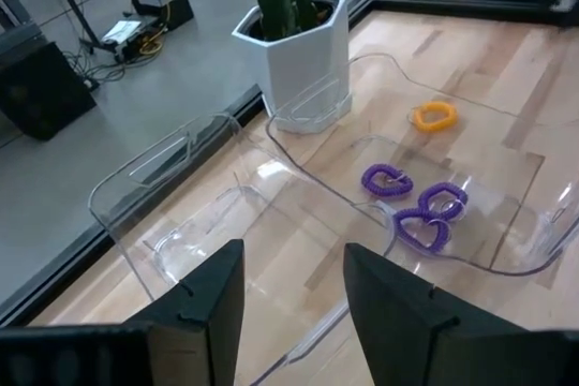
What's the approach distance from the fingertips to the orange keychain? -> Roughly 364 mm
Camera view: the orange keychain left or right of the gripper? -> Right
